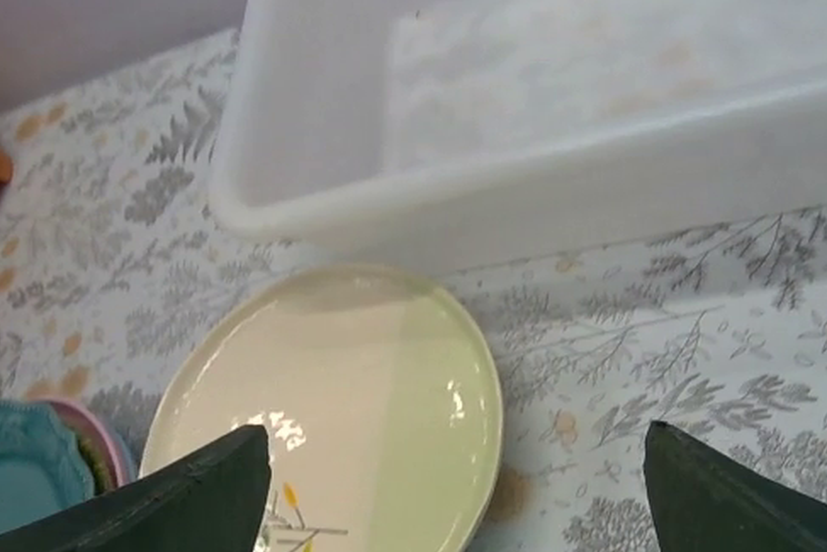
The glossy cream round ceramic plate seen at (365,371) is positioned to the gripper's left.
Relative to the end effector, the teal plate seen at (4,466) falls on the left.
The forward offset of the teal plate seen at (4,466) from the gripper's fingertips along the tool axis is 14.1 cm.
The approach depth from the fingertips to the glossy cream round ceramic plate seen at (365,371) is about 14.1 cm.
